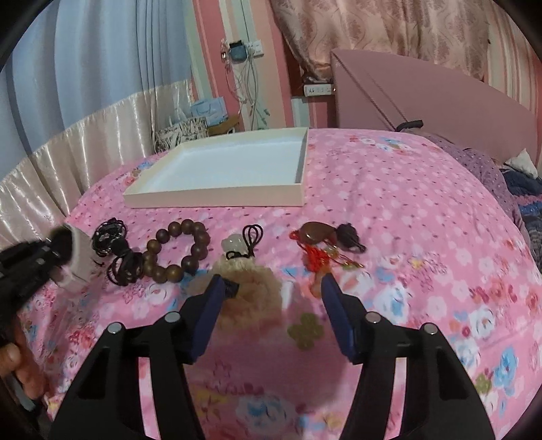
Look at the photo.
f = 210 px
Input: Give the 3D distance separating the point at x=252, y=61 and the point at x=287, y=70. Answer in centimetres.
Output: About 19.9 cm
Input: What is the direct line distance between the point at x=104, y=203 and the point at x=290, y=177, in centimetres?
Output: About 43.6 cm
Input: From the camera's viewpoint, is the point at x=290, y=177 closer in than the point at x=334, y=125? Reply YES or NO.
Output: YES
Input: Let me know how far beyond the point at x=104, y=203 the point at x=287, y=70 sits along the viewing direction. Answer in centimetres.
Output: About 50.2 cm
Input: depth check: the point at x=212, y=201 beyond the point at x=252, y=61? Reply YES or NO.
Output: NO
